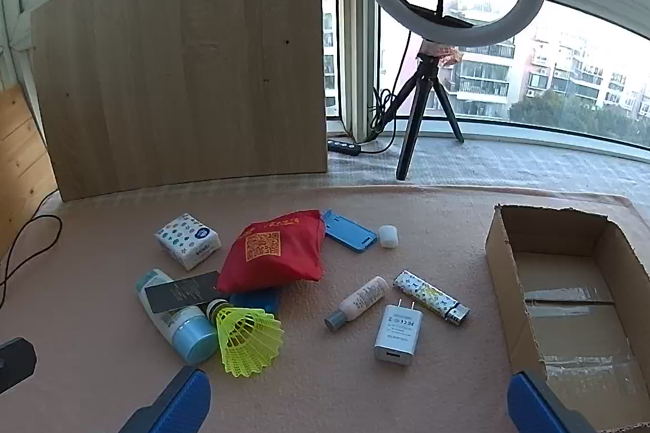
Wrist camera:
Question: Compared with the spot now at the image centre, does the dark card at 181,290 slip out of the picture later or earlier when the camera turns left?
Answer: Later

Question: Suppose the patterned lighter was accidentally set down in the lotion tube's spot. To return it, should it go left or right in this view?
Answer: Right

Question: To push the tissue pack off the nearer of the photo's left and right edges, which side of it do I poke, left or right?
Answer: Right

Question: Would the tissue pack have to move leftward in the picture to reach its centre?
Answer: No

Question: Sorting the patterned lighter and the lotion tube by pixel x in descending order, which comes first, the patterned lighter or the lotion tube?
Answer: The patterned lighter

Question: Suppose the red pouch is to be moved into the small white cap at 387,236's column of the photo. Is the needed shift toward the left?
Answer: No

